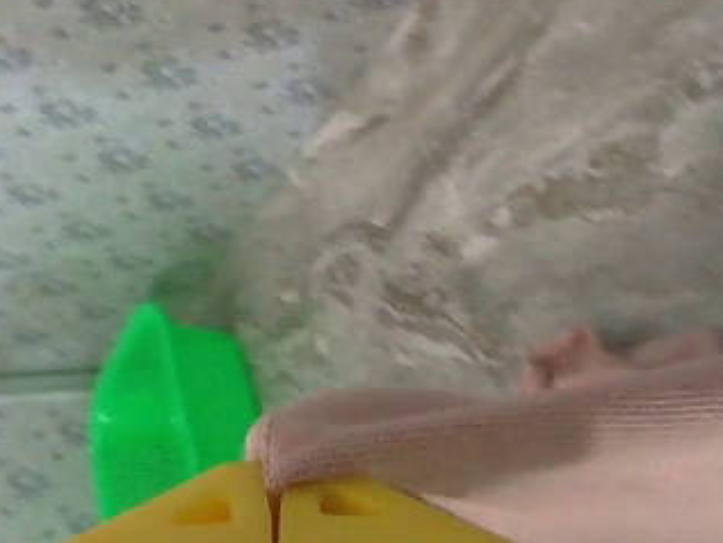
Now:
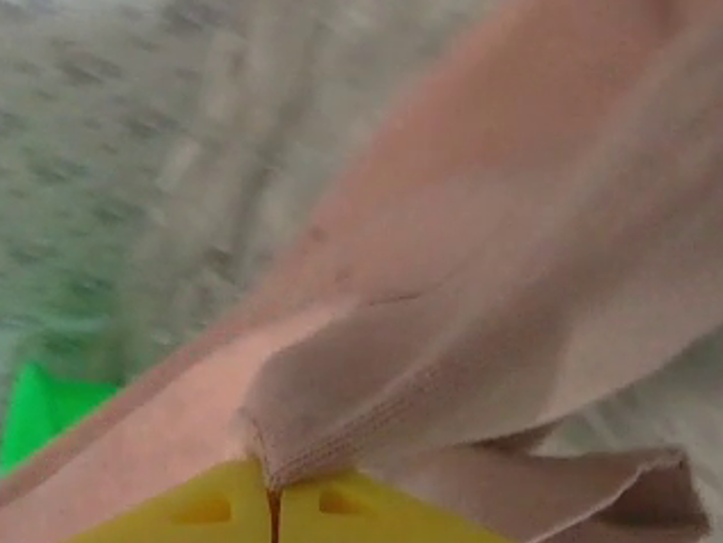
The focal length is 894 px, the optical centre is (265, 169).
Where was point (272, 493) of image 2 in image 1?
on the gripper
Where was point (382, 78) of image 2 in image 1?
[605, 89]
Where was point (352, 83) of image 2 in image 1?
[565, 88]
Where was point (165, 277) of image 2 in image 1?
[299, 238]
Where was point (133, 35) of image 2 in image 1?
[322, 6]
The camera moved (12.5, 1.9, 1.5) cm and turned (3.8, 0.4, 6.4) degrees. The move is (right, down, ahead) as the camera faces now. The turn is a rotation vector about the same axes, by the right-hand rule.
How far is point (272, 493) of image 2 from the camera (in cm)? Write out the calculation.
Match in image 1: it moves with the camera, so can't triangulate
Depth ≈ 8.3 cm
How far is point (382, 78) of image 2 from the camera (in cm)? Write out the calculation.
Match in image 1: (605, 89)
Lens distortion: small
Corrected for the turn = (605, 89) rotated by (-3.8, -0.4, -6.4) degrees = (589, 112)
Shift in x = 589 - 382 = 207 px
Pixels from centre = 589 - 265 = 324 px
Depth = (focal length * move right - pixels from centre * move ahead) / shift = (894 * 12.5 - 324 * 1.5) / 207 = (11175 - 486) / 207 = 10689 / 207 = 51.6 cm
